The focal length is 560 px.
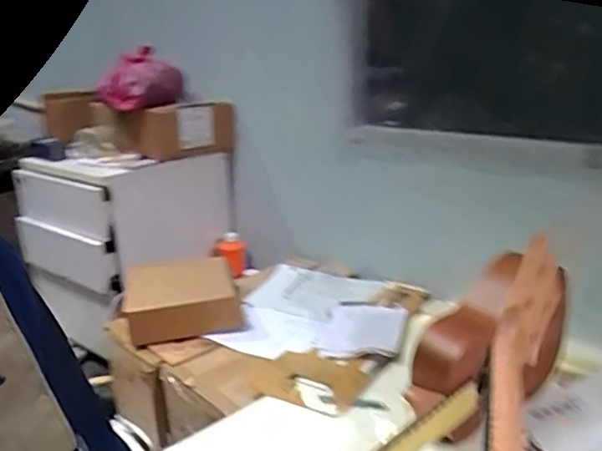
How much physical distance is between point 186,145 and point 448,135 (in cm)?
73.9

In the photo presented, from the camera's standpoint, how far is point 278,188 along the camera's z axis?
5.393 feet

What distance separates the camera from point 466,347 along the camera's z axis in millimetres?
680

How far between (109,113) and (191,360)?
0.803 meters

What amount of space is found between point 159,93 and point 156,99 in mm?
18

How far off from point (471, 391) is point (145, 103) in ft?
3.559

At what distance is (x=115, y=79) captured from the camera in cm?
141.4

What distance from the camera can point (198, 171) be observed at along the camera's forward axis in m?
1.703

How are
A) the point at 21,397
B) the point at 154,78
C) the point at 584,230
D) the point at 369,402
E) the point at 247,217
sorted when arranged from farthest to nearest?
1. the point at 247,217
2. the point at 154,78
3. the point at 584,230
4. the point at 369,402
5. the point at 21,397

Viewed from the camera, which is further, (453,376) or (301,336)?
(301,336)

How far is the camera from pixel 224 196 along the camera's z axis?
1678 mm

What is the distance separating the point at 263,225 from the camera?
161.7 centimetres

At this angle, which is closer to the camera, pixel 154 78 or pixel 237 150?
pixel 154 78

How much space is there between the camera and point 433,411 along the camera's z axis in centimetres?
63.7

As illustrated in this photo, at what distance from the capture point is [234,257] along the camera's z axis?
5.352 feet

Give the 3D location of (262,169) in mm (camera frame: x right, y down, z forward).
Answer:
(-112, -163, 1653)

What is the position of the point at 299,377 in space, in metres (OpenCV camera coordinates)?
(-0.002, 0.236, 0.877)

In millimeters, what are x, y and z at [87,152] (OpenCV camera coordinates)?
(-569, -195, 1502)

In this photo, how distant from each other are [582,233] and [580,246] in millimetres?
52

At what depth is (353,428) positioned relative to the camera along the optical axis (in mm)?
773

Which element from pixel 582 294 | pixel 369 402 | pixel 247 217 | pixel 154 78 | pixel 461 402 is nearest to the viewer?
pixel 461 402

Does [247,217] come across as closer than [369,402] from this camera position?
No

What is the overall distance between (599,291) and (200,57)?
1.258 metres
